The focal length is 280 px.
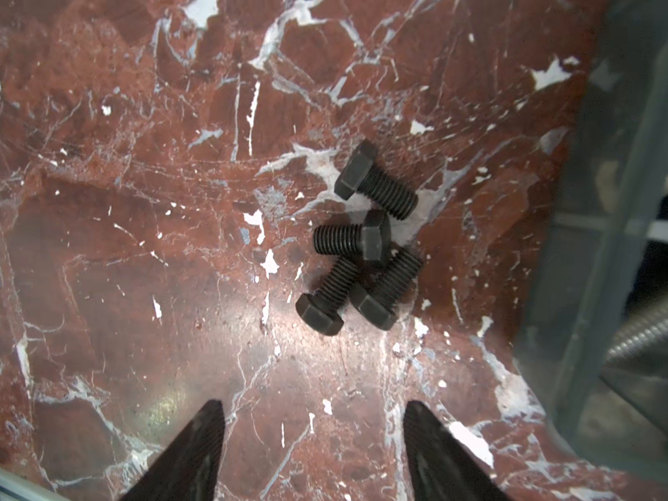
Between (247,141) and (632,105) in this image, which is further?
(247,141)

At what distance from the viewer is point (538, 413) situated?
140 millimetres

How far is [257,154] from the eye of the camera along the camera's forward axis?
0.14 meters

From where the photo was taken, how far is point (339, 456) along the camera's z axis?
0.537 ft

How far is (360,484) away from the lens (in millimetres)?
164

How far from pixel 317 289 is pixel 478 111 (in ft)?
0.34

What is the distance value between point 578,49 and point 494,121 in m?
0.03

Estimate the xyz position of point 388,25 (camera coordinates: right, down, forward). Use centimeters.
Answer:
(2.3, -9.0, 12.3)

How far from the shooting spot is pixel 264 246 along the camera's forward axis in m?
0.15

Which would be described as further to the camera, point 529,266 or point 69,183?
point 69,183

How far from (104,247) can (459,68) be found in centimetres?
21.5

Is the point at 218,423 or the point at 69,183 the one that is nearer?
the point at 218,423

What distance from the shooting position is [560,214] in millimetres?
115

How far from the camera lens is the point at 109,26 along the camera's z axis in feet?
0.47

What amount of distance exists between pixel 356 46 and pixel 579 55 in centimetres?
8.5

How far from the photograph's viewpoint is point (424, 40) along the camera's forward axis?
12.2cm

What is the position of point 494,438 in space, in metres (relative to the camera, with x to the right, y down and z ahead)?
(0.079, 0.086, 0.146)

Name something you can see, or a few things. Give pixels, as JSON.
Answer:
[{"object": "silver screw", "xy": [665, 321]}]
